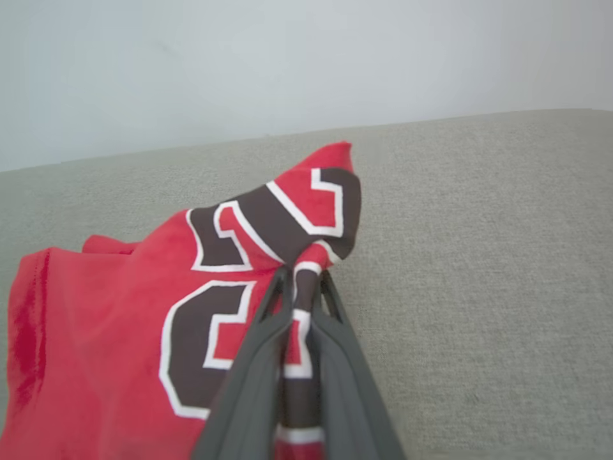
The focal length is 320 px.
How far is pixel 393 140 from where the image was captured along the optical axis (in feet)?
1.061

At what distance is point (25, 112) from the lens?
23.65 inches

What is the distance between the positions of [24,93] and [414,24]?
67.7 cm

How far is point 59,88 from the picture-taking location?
56.3 cm

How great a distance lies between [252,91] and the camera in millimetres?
537

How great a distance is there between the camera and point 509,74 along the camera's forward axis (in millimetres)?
478

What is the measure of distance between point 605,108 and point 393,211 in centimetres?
50.8

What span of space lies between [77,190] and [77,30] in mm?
322

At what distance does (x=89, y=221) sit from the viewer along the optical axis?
0.294m

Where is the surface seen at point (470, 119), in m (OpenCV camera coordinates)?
(0.175, -0.118, 0.344)

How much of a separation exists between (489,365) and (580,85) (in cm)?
53.5

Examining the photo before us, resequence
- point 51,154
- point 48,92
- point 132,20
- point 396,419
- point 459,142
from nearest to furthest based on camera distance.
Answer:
point 396,419 → point 459,142 → point 132,20 → point 48,92 → point 51,154

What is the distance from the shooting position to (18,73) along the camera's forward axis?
550 mm

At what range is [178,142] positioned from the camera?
2.012ft

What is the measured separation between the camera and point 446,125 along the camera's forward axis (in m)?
0.336

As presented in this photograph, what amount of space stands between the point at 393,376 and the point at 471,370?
0.040 meters

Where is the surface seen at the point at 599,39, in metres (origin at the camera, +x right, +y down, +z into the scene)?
(0.405, -0.264, 0.433)

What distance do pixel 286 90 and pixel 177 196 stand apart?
0.315m

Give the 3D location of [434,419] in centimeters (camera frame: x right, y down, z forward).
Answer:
(6.1, 9.0, 14.2)

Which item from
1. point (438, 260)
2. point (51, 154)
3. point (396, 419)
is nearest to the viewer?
point (396, 419)

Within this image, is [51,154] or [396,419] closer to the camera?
[396,419]

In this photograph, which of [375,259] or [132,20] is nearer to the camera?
[375,259]
